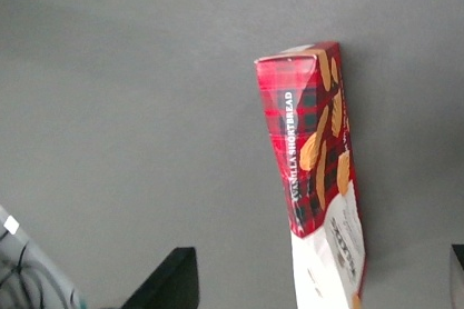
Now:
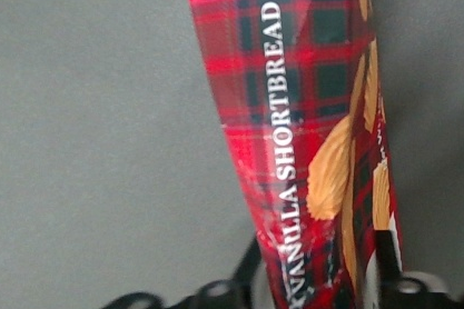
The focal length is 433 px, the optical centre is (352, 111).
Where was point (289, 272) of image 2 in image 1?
[292, 187]
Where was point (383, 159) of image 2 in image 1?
[346, 151]
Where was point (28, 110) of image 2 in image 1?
[159, 119]
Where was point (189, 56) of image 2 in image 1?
[246, 93]
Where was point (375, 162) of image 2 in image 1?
[340, 152]
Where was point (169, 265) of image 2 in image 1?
[230, 206]
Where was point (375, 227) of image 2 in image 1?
[338, 185]
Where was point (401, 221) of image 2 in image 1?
[359, 186]
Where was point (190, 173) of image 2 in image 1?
[244, 156]
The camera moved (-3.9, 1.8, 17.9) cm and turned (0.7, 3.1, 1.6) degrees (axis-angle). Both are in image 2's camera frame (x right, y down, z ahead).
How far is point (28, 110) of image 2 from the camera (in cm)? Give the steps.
In image 1: (159, 119)
Lens distortion: small
Corrected for the turn = (159, 119) rotated by (-0.7, -3.1, -1.6) degrees = (131, 130)
Disparity in x = 131 - 28 = 103 px
Pixels from centre = 131 - 352 = -221 px
Depth = (focal length * move right - pixels from centre * move ahead) / disparity = (433 * (-3.9) - (-221) * 17.9) / 103 = (-1688.7 - (-3955.9)) / 103 = 2267.2 / 103 = 22.0 cm
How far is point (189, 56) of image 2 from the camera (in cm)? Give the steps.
In image 1: (246, 93)
Lens distortion: small
Corrected for the turn = (246, 93) rotated by (-0.7, -3.1, -1.6) degrees = (220, 101)
Disparity in y = 101 - 56 = 45 px
Pixels from centre = 101 - 111 = -10 px
Depth = (focal length * move down - pixels from centre * move ahead) / disparity = (433 * 1.8 - (-10) * 17.9) / 45 = (779.4 - (-179)) / 45 = 958.4 / 45 = 21.3 cm
